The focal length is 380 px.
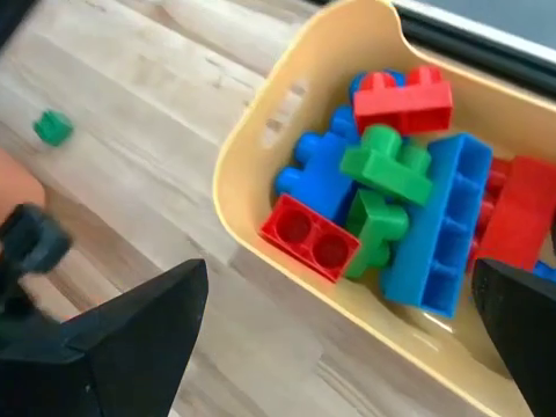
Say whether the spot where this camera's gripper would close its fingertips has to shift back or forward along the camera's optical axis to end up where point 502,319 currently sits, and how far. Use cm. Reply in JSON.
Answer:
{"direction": "back", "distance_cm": 2.0}

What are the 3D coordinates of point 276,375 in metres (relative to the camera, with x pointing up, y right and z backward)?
(-0.144, -0.001, -0.323)

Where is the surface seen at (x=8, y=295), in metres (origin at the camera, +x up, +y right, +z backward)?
(-0.064, -0.196, -0.288)

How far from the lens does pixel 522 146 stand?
0.26 meters

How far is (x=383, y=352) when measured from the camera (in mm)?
298

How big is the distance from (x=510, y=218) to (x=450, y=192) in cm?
5.3

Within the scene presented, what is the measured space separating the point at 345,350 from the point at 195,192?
21.2 centimetres

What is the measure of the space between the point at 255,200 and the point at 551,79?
0.855 feet

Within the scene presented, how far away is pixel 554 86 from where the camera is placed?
285 mm

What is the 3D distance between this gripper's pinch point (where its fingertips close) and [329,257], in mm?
155

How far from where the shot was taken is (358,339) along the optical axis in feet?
1.01

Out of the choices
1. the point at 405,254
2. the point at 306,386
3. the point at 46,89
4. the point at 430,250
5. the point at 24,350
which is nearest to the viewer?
the point at 24,350

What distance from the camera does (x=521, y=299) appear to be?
8.1 cm

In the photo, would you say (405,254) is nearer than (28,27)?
Yes

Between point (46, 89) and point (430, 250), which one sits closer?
point (430, 250)

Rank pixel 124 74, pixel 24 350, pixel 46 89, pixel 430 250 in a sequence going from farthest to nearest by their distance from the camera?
pixel 46 89
pixel 124 74
pixel 430 250
pixel 24 350

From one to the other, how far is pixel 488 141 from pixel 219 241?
0.25 meters

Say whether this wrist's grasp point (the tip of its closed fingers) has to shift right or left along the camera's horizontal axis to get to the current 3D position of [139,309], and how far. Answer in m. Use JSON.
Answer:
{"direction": "left", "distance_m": 0.046}

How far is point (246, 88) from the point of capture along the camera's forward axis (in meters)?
0.40

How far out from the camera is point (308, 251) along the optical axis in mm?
260

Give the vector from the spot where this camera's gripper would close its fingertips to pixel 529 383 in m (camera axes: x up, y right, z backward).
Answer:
(-0.020, 0.037, 0.029)

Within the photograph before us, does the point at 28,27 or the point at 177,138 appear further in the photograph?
the point at 28,27

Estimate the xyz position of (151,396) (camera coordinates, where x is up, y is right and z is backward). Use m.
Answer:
(-0.039, -0.026, -0.079)

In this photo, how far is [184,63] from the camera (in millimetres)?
439

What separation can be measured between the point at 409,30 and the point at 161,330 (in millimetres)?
354

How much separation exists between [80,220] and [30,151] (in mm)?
131

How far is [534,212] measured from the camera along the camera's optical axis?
0.25m
